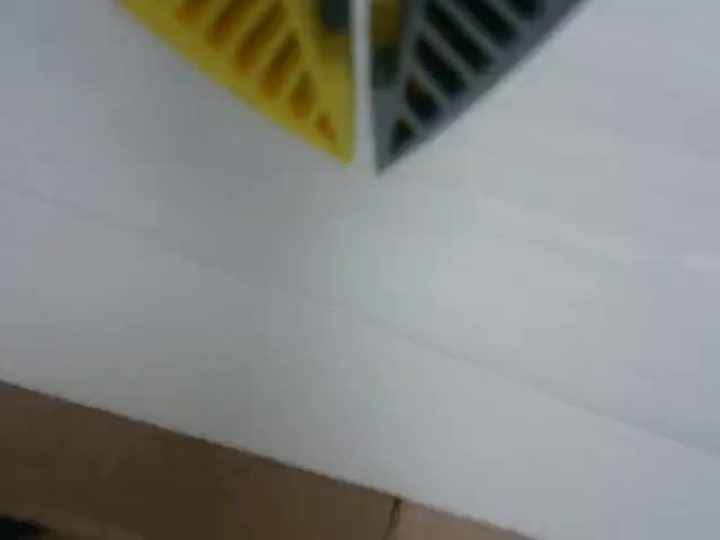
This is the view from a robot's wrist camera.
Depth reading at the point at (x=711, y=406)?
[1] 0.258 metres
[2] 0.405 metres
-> 1
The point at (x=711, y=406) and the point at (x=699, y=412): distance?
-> 0.007 metres
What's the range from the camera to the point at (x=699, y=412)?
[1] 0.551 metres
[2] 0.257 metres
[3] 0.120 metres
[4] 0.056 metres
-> 2
